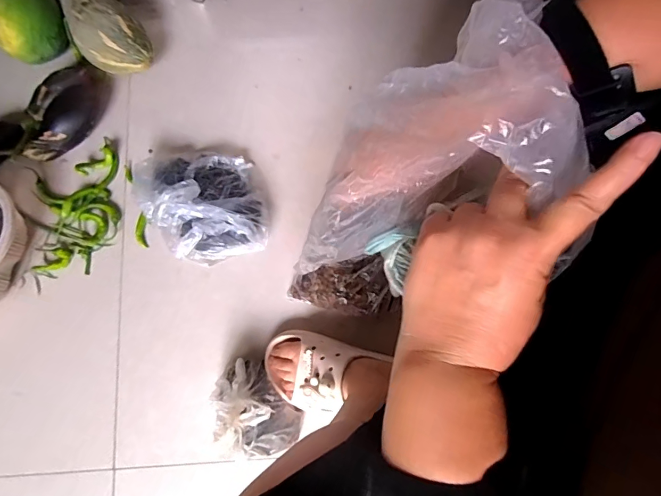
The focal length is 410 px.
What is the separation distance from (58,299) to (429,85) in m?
0.650

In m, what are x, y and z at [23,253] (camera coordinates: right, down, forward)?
(-0.477, 0.008, 0.644)

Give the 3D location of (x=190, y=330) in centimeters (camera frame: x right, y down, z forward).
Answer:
(-21.9, 12.9, 65.1)

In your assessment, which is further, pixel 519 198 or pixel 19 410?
pixel 19 410

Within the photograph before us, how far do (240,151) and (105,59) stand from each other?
0.844 ft

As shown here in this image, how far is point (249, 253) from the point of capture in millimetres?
654

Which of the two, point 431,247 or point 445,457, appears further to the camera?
point 431,247

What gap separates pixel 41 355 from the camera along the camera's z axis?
0.640 m

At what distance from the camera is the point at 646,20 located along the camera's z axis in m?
0.236

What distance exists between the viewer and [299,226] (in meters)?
0.674

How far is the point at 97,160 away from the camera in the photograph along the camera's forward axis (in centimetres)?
71.2

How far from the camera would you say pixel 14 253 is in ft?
2.079

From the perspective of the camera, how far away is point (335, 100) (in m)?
0.727

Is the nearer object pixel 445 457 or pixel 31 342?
pixel 445 457

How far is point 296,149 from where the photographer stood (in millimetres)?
708

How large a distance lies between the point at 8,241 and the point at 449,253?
64.1 cm

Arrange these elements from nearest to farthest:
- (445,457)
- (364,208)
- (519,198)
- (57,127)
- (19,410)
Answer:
(445,457)
(519,198)
(364,208)
(19,410)
(57,127)

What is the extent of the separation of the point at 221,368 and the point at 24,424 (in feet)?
0.986

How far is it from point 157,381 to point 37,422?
0.587 ft

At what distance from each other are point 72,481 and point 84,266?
1.039 ft

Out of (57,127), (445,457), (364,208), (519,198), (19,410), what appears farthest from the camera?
(57,127)

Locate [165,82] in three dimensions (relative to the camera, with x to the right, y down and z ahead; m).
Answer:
(-0.310, -0.311, 0.778)

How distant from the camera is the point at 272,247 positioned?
0.649 metres
